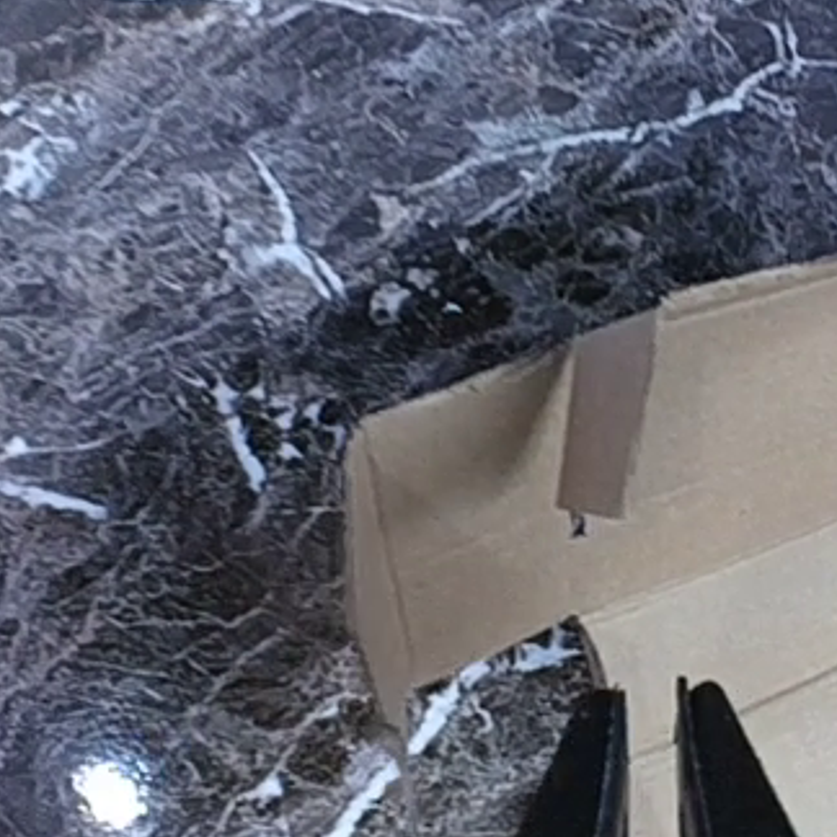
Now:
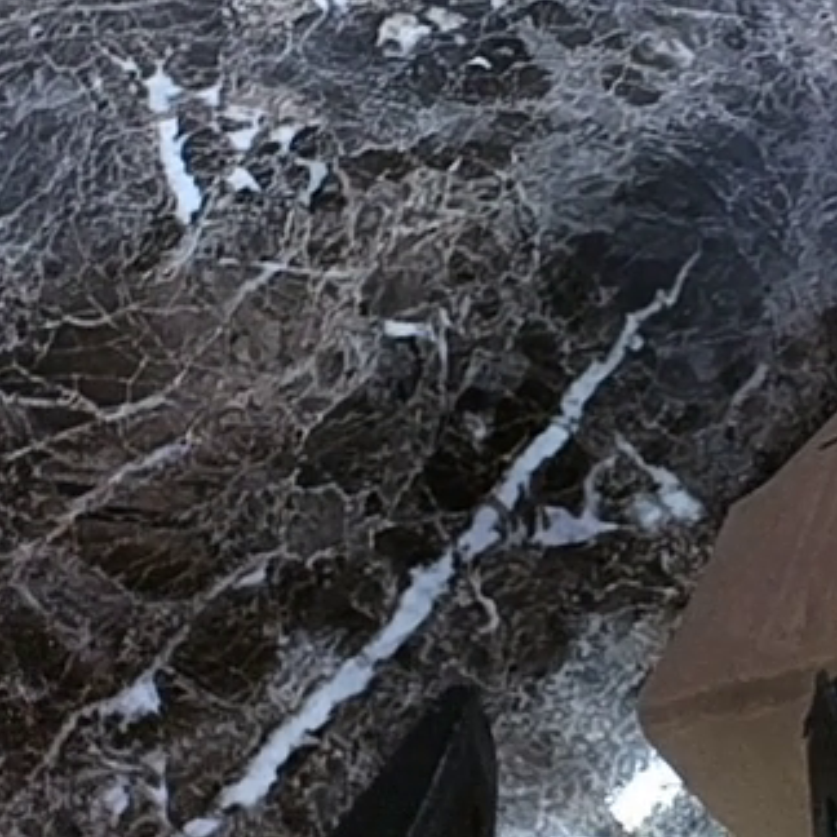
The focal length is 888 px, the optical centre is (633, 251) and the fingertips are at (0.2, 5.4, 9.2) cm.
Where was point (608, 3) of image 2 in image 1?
[560, 212]
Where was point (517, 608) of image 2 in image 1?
[505, 714]
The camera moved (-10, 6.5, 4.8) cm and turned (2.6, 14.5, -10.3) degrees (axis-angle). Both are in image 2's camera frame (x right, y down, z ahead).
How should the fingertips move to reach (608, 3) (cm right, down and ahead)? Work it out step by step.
Match in image 1: (560, 212)
Lens distortion: small
Corrected for the turn = (560, 212) rotated by (-2.6, -14.5, 10.3) degrees = (330, 217)
Parallax in x = 330 − 608 = -278 px
Pixels from centre = 330 − 633 = -303 px
Depth = (focal length × move right − pixels from centre × move ahead) / parallax = (888 × (-10) − (-303) × 4.8) / (-278) = (-8880 − (-1454.4)) / (-278) = -7425.6 / (-278) = 26.7 cm
Right of the camera ≈ -0.8 cm
Down from the camera ≈ -7.7 cm
Offset = (right, down, depth) − fingertips = (-0.8, -7.7, 26.7) − (0.2, 5.4, 9.2) = (-1.0, -13.1, 17.5) cm
Would closing now pinch that exact spot? no
